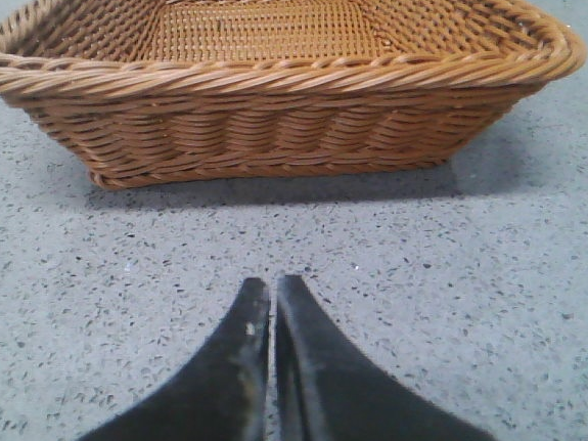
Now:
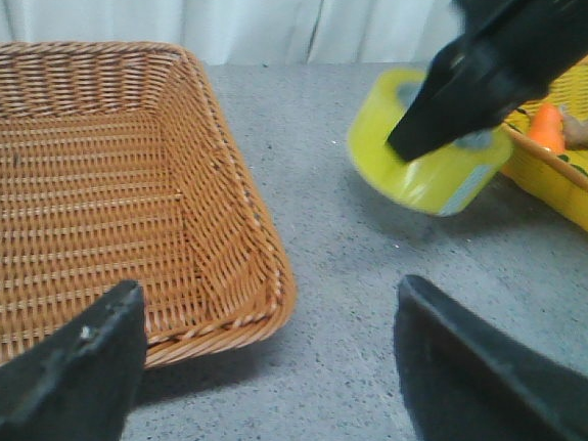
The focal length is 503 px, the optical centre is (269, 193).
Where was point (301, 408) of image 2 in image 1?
[584, 225]
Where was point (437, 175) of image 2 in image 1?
out of view
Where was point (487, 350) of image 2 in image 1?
on the gripper
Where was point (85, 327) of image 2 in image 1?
on the gripper
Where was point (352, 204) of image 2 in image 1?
out of view
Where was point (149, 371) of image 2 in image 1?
[371, 174]
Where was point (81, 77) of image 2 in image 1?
out of view
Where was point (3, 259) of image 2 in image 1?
hidden
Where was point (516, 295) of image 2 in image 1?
out of view
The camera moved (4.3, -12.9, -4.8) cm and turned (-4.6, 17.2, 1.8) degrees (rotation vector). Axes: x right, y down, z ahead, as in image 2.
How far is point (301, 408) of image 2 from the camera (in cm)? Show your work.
Same point in image 1: (584, 225)
Lens distortion: small
With the camera's turn undone = (584, 225) rotated by (4.6, -17.2, -1.8) degrees = (402, 176)
Parallax in y = 176 - 408 = -232 px
Pixels from centre = 176 - 193 = -17 px
Depth = (focal length * move down - pixels from centre * move ahead) / parallax = (503 * (-12.9) - (-17) * (-4.8)) / (-232) = (-6488.7 - 81.6) / (-232) = -6570.3 / (-232) = 28.3 cm
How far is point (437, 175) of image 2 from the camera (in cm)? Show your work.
Same point in image 1: out of view, so can't triangulate
Estimated depth: about 32.3 cm
